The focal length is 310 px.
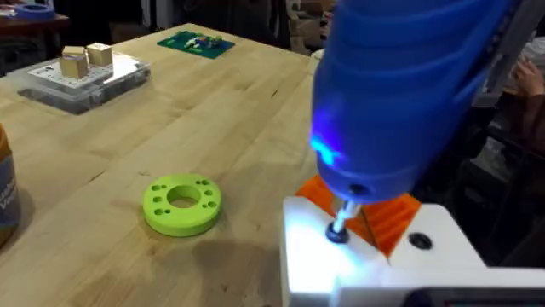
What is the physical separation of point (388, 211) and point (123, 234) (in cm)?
29.5

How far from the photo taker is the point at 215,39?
0.85 m

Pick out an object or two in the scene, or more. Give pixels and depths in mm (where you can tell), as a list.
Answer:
- bucket (5, 192)
- screwdriver (409, 78)
- white holder (358, 264): 87 mm

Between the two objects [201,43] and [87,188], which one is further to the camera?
[201,43]

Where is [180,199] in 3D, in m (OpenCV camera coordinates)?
(-0.108, 0.052, 0.372)

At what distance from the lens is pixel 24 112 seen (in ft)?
1.50

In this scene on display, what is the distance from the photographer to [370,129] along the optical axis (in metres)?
0.08

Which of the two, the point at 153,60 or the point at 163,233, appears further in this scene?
the point at 153,60

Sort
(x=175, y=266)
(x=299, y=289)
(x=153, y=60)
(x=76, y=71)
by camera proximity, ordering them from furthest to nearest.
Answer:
(x=153, y=60) > (x=76, y=71) > (x=175, y=266) > (x=299, y=289)

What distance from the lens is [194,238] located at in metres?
0.33

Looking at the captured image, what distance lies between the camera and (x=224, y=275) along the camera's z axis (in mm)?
305

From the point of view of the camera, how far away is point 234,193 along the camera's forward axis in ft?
1.30

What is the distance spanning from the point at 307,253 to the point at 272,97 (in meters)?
0.57

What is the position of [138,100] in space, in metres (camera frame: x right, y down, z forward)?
(-0.228, -0.097, 0.537)

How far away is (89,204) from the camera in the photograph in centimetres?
34.5

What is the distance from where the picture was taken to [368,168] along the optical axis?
0.08 m

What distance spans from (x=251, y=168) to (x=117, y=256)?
0.20 m

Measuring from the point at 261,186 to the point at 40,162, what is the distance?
27.7 cm
